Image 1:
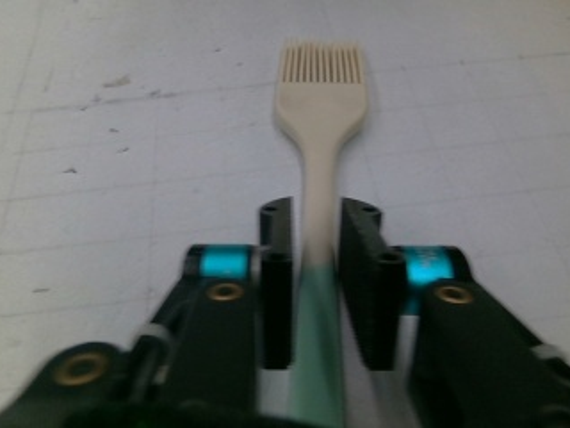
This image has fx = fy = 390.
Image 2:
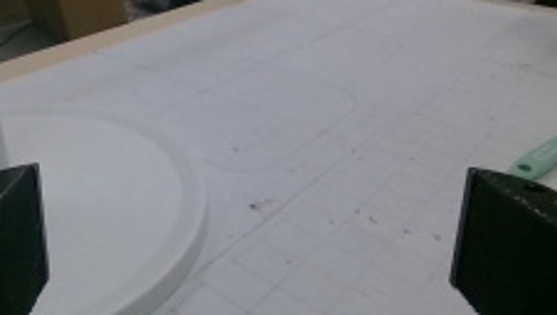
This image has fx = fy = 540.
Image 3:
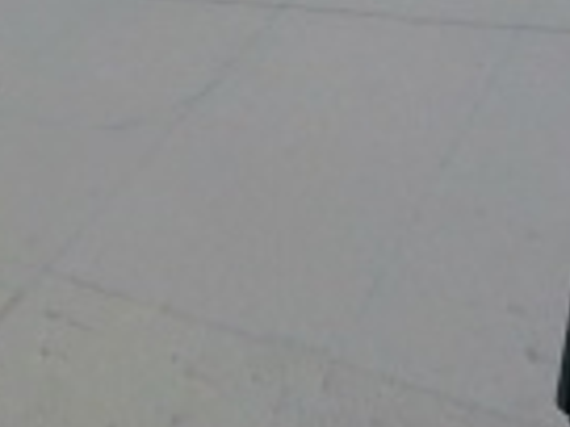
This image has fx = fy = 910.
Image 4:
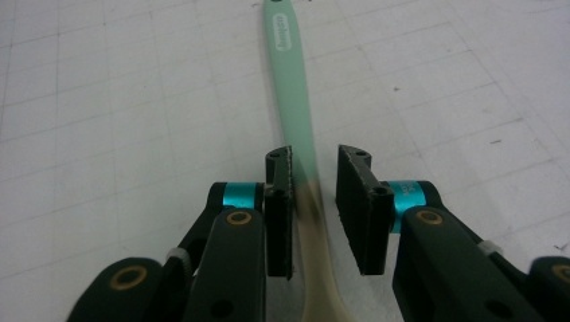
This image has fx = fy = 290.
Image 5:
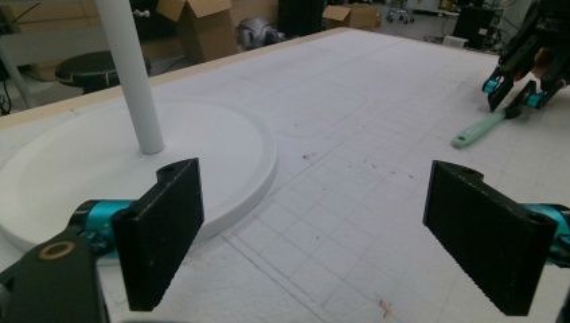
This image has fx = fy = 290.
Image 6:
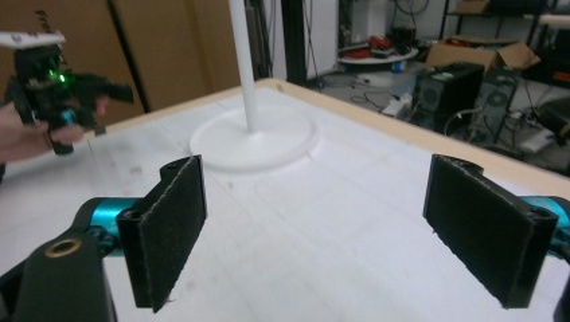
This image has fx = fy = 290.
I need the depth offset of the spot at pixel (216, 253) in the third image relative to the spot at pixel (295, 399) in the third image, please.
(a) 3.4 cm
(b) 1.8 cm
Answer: a
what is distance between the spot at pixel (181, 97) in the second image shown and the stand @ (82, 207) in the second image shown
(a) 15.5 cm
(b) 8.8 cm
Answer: a
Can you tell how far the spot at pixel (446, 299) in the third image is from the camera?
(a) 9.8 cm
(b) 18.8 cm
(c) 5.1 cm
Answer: b
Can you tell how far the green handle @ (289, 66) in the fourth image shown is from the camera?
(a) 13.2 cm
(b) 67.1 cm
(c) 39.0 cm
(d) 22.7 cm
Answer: a
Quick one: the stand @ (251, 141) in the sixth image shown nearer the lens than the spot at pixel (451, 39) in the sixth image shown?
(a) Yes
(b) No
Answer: a
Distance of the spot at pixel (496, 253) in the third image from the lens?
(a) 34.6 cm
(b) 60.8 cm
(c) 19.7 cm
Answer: c
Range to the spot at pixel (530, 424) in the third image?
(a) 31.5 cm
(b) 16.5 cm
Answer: b
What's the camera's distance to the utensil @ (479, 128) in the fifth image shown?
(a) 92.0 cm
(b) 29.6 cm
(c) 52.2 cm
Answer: b
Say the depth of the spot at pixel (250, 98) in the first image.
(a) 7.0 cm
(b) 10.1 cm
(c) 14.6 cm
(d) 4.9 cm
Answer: c
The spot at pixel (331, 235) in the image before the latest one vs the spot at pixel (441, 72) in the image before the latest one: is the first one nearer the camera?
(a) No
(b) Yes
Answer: b
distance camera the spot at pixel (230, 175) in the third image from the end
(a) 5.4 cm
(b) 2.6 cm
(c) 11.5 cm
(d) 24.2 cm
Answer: c
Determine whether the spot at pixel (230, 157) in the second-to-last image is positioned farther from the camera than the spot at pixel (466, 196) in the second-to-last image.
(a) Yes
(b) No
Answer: a
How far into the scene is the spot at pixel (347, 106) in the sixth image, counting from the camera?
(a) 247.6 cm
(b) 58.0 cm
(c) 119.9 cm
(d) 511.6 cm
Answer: b
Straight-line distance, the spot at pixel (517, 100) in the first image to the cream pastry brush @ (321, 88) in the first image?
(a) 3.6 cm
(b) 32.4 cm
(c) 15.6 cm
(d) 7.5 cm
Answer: d
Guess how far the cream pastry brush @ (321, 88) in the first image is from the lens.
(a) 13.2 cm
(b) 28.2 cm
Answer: a
